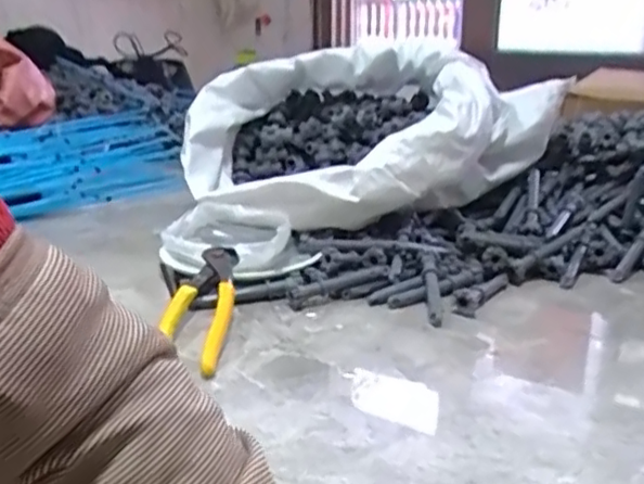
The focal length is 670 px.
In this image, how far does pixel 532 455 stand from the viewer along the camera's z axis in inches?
14.36

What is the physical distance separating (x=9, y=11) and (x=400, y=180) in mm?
1891

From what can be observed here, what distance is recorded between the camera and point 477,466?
35.8 cm

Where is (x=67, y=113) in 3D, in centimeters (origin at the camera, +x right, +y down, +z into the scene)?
(-52.5, -26.5, 137.5)

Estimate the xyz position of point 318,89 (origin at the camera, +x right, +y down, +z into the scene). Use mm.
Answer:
(-5, -196, 855)

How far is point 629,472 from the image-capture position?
13.91 inches

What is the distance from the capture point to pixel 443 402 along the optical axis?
0.417 m

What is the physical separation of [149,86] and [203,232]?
0.942m

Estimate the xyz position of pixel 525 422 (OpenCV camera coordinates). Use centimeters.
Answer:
(12.2, 10.8, 39.8)

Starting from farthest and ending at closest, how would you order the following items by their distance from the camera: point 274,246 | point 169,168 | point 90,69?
point 90,69 → point 169,168 → point 274,246

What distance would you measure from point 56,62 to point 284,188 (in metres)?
1.095

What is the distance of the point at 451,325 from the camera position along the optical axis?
0.532m

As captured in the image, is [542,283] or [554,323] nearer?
[554,323]

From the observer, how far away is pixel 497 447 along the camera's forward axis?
0.373 metres

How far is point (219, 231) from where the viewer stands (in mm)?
666

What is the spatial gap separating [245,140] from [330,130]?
0.353 ft

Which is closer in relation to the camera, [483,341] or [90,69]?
[483,341]

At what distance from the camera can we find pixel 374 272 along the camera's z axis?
0.597 m

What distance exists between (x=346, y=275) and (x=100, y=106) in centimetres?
96.8

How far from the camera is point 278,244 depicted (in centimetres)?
61.6

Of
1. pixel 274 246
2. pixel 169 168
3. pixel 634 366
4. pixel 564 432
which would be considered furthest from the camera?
pixel 169 168

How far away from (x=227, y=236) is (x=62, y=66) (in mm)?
1044
